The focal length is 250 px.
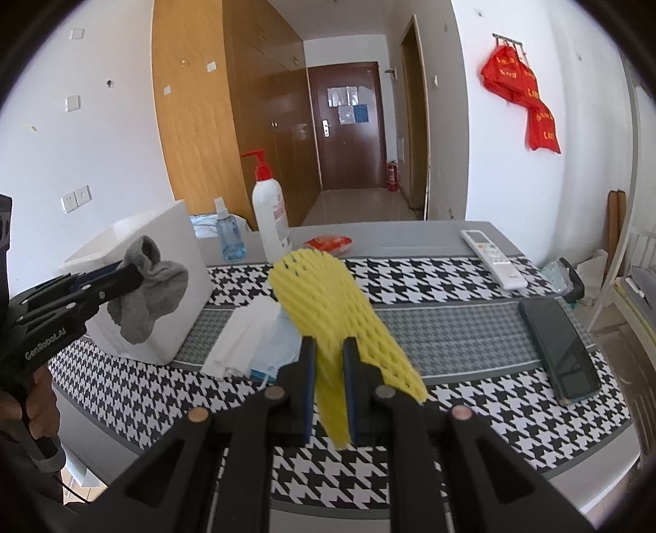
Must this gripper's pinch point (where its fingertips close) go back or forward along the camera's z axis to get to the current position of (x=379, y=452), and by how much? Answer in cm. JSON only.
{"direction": "forward", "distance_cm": 3.5}

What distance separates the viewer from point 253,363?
24.0cm

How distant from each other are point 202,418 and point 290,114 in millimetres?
2750

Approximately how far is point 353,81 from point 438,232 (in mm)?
3579

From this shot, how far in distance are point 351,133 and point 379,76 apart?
1.024m

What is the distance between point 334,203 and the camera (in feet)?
10.456

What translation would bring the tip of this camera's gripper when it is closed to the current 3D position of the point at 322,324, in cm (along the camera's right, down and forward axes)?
(-0.4, -1.5, -1.0)

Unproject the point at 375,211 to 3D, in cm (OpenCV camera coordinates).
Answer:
(54.1, -77.0, 277.2)

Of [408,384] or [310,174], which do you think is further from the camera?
[310,174]

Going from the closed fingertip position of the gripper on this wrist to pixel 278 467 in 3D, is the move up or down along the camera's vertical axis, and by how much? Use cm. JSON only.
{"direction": "down", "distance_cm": 11.7}

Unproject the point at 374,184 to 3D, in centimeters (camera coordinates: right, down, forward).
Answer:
(71.7, -146.2, 364.4)

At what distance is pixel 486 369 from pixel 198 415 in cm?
25.6

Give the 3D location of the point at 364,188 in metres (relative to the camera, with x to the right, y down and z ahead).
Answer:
(0.563, -1.408, 3.703)

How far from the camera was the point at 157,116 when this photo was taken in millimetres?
1112

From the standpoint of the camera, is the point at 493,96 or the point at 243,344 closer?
the point at 243,344

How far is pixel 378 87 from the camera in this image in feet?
9.136

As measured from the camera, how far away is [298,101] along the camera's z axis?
242.9 cm

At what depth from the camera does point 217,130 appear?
1.190m

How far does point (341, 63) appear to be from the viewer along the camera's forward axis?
8.598 ft

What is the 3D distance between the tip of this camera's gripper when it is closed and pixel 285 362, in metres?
0.129

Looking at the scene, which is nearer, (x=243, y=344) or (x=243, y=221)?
(x=243, y=344)

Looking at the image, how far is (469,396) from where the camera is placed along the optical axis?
190 mm

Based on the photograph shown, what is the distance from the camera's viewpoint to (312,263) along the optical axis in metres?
0.145

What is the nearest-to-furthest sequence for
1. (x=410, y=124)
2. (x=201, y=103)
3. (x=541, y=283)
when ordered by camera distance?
(x=541, y=283)
(x=201, y=103)
(x=410, y=124)

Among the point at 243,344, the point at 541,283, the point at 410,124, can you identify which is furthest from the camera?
the point at 410,124

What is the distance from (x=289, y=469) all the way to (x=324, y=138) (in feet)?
12.762

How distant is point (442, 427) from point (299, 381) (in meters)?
0.052
